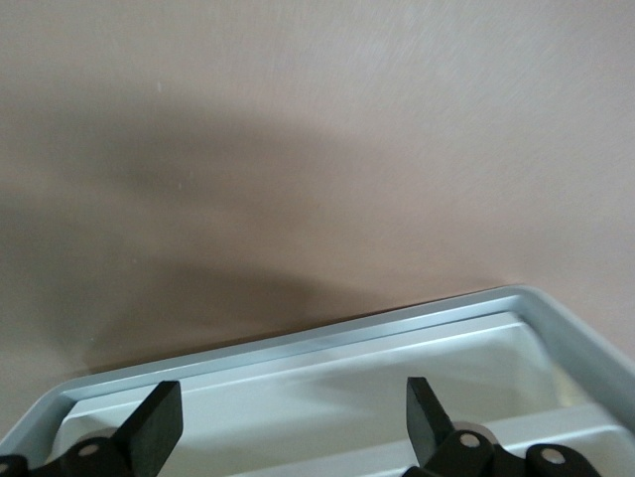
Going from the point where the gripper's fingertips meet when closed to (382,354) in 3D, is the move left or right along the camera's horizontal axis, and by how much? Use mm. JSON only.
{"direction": "right", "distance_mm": 43}

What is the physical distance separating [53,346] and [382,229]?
20.3cm

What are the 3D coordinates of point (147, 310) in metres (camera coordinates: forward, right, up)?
(0.217, -0.098, -0.038)

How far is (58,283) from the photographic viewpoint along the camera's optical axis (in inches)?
8.20

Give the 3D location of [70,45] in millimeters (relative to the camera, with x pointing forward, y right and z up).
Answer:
(164, -107, 85)

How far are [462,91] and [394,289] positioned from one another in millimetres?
106

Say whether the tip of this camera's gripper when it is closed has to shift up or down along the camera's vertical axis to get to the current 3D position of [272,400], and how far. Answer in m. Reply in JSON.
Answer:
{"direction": "down", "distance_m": 0.024}

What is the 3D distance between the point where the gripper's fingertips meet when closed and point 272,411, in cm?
5.8

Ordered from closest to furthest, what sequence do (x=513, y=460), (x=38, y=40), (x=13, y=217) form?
(x=513, y=460)
(x=38, y=40)
(x=13, y=217)

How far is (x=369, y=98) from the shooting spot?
176mm

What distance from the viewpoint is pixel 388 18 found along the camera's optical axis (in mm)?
164

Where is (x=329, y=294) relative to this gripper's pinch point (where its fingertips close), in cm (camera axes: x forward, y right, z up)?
(5.2, 1.6, 3.3)

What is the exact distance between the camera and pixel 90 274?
0.679ft

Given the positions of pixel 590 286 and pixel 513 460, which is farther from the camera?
pixel 590 286

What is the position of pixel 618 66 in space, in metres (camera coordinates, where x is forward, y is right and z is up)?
(0.173, 0.135, 0.080)

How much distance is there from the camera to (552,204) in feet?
0.650

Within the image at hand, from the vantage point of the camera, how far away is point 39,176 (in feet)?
0.608

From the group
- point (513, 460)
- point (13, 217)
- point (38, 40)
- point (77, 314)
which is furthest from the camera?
point (77, 314)

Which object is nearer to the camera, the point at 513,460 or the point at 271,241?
the point at 513,460

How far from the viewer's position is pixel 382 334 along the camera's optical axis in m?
0.213

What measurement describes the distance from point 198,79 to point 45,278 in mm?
137

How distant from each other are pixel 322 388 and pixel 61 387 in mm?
152

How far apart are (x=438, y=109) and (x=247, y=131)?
0.294ft

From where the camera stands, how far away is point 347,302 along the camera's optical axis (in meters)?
0.218

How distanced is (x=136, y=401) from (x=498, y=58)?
0.252 metres

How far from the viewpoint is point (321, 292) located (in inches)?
8.48

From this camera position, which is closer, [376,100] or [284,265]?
[376,100]
